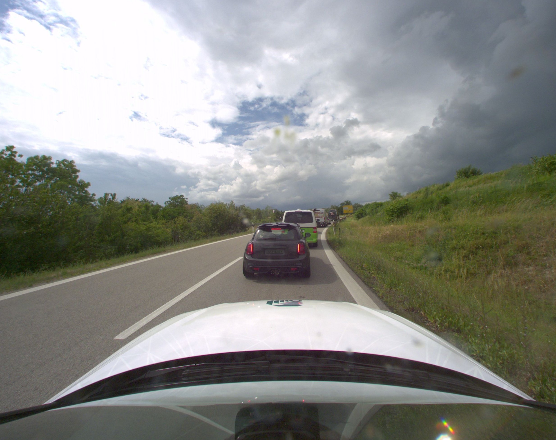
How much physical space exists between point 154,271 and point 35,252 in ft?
25.1

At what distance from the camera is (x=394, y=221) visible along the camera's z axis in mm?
23043

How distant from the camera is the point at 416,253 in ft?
27.3

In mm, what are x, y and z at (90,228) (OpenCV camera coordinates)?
(-10995, 503, 12972)

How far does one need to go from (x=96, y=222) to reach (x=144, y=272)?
37.4 feet

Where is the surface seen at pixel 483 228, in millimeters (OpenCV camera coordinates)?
(7290, 298, 7599)

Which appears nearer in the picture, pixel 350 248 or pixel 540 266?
pixel 540 266

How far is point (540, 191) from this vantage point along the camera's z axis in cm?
1201

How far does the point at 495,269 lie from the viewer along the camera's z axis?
18.7 feet

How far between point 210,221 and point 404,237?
2261 centimetres

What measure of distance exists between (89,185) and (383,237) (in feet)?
77.1

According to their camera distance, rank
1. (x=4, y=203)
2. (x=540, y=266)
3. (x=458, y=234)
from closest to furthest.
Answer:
1. (x=540, y=266)
2. (x=458, y=234)
3. (x=4, y=203)

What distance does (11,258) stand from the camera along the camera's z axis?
8.92 m

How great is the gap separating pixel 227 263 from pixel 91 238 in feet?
40.5

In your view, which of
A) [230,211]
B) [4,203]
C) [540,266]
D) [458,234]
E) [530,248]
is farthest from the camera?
[230,211]

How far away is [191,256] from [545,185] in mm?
19518

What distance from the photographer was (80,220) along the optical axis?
13.2 meters

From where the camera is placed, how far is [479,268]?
6255 mm

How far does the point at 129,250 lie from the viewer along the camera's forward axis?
15.4 metres

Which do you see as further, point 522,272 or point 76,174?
point 76,174

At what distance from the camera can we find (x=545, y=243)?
18.0ft

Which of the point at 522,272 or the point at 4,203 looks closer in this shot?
the point at 522,272

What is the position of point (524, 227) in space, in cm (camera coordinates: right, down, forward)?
(727, 21, 629)
